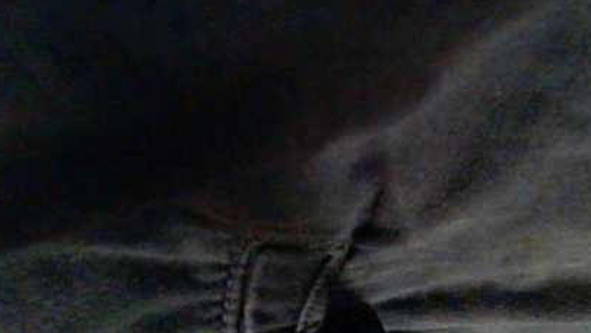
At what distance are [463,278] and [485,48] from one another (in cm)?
4.5

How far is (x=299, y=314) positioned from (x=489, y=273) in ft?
0.129

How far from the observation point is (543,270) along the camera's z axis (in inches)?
3.80

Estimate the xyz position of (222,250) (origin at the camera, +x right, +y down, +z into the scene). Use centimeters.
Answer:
(-1.2, 1.4, 8.2)

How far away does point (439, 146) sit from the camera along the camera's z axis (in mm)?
81

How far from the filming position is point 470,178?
8.2 centimetres

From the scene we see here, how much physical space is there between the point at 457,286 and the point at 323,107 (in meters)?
0.047

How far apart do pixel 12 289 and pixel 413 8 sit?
0.073 metres

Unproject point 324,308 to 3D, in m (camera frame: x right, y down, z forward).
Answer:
(0.006, 0.027, 0.089)

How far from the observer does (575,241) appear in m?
0.093

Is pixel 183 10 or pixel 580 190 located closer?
pixel 183 10

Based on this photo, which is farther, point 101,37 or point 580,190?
point 580,190

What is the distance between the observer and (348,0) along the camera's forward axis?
2.72 inches

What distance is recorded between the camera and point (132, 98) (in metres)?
0.071

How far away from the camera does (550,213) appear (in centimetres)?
8.8

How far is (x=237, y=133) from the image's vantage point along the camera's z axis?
75mm

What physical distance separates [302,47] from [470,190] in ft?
0.129

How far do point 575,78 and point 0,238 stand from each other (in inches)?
3.75

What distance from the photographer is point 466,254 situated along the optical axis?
8.8 cm

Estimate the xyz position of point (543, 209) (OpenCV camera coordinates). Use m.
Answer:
(0.049, 0.008, 0.087)
